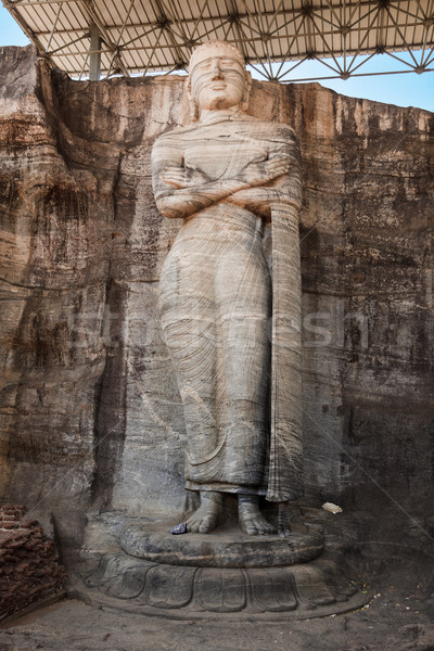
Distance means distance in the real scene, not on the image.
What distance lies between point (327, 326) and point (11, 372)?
3.14 meters

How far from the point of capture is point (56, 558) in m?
5.29

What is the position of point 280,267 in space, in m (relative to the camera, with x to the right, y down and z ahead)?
(0.53, -0.49, 5.71)

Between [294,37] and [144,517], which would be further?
[294,37]

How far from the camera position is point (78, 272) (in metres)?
7.07

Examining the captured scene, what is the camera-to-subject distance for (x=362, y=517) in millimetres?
6000

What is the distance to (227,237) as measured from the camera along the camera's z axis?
233 inches

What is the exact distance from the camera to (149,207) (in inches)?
284

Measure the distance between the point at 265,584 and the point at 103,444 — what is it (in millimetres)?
2411

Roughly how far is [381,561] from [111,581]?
2174 mm

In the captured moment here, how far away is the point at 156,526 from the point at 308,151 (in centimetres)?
423

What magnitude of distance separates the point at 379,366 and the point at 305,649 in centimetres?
327

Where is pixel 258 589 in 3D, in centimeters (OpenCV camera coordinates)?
(28, 176, 454)

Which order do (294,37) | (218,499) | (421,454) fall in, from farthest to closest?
(294,37) → (421,454) → (218,499)

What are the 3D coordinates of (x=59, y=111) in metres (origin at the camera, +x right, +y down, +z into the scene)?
(-1.72, -2.33, 7.43)

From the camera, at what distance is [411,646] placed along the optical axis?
3.98 meters

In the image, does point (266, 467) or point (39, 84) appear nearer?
point (266, 467)

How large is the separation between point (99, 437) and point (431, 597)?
3.18 m

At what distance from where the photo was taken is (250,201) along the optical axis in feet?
19.6

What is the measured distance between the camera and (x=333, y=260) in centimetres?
701

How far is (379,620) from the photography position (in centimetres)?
457

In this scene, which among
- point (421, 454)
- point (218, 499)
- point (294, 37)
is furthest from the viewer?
point (294, 37)
